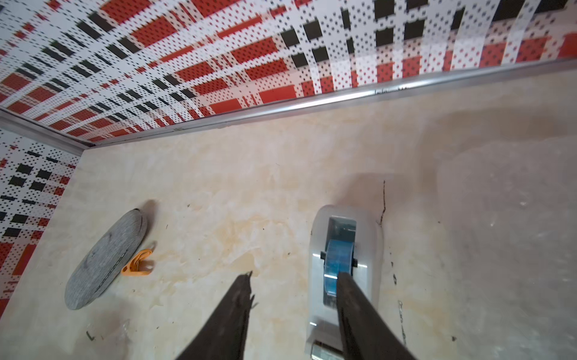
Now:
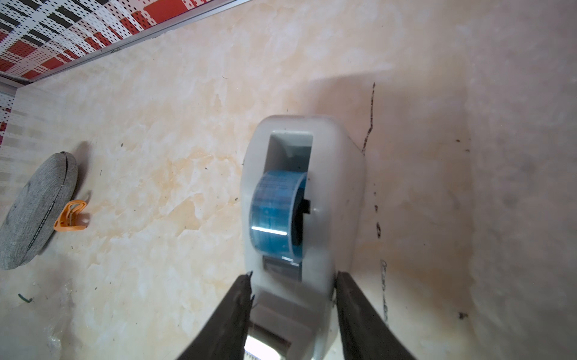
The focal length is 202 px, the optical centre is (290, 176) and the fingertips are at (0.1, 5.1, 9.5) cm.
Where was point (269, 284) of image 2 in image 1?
[331, 316]
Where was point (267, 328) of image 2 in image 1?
[331, 345]
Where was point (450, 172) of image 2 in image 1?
[437, 242]
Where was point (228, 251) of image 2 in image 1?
[283, 294]
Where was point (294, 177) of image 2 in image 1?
[347, 245]
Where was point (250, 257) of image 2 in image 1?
[319, 298]
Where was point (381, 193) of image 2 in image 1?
[394, 254]
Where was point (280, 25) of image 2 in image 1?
[318, 134]
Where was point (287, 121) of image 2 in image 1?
[339, 209]
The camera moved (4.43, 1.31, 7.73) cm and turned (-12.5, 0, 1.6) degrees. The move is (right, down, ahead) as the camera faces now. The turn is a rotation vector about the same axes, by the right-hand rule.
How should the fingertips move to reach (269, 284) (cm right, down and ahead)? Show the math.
In image 1: (331, 316)
Lens distortion: small
Corrected for the turn = (331, 316) rotated by (12.5, 0, -1.6) degrees = (329, 258)
Shift in x = 329 - 269 = 60 px
Pixels from centre = 329 - 290 = 39 px
Depth = (focal length * move right - pixels from centre * move ahead) / shift = (202 * 4.43 - 39 * 7.73) / 60 = (894.86 - 301.47) / 60 = 593.39 / 60 = 9.9 cm
Right of the camera ~ -1.0 cm
Down from the camera ~ 4.9 cm
Offset = (right, down, depth) - fingertips = (-1.0, 4.9, 9.9) - (0.1, 5.1, 9.5) = (-1.1, -0.2, 0.4) cm
If I closed now, would that point be between the fingertips? yes
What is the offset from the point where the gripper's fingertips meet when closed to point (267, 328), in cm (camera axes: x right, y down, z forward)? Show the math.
In image 1: (331, 345)
Lens distortion: small
Corrected for the turn = (331, 345) rotated by (12.5, 0, -1.6) degrees = (329, 280)
Shift in x = 329 - 267 = 62 px
Pixels from centre = 329 - 290 = 39 px
Depth = (focal length * move right - pixels from centre * move ahead) / shift = (202 * 4.43 - 39 * 7.73) / 62 = (894.86 - 301.47) / 62 = 593.39 / 62 = 9.6 cm
Right of the camera ~ -1.1 cm
Down from the camera ~ 6.7 cm
Offset = (right, down, depth) - fingertips = (-1.1, 6.7, 9.6) - (0.1, 5.1, 9.5) = (-1.2, 1.6, 0.1) cm
If I closed now, would that point be between the fingertips? maybe
